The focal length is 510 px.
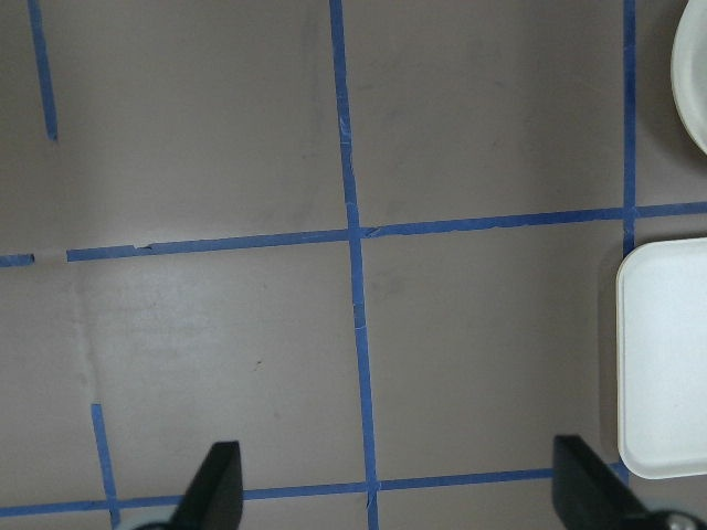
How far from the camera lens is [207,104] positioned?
1.398 ft

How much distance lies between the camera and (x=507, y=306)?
0.457 metres

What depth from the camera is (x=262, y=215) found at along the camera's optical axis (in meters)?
0.442

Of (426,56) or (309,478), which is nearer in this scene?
(426,56)

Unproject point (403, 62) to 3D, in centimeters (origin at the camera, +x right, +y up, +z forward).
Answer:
(3.9, 16.6, 42.1)

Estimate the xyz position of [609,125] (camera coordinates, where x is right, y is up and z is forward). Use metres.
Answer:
(0.213, 0.117, 0.431)

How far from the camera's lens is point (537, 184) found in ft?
1.440

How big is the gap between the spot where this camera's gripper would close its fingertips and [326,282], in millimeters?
298

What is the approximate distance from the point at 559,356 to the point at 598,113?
0.213m

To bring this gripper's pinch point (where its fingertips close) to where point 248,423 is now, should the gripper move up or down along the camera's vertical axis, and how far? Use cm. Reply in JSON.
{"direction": "down", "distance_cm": 8.9}

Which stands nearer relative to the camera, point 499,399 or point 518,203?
point 518,203

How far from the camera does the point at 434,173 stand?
0.437 metres

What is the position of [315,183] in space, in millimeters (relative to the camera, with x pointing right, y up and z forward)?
(-34, 69, 438)

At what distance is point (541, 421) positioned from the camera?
1.561ft

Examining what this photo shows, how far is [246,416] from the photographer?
0.473 meters

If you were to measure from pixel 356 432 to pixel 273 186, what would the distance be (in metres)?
0.237

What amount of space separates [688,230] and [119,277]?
0.499 meters

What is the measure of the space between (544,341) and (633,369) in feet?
0.283

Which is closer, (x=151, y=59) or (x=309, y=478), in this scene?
(x=151, y=59)

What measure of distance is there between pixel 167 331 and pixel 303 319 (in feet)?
0.400

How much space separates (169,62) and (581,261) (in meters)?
0.387

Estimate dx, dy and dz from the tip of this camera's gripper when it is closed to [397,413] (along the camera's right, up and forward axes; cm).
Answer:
(2.6, -7.9, 31.4)

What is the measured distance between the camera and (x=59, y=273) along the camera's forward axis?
449mm

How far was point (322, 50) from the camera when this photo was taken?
16.51 inches

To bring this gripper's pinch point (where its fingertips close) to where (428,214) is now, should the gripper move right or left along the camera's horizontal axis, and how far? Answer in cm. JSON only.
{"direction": "right", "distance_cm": 5.0}
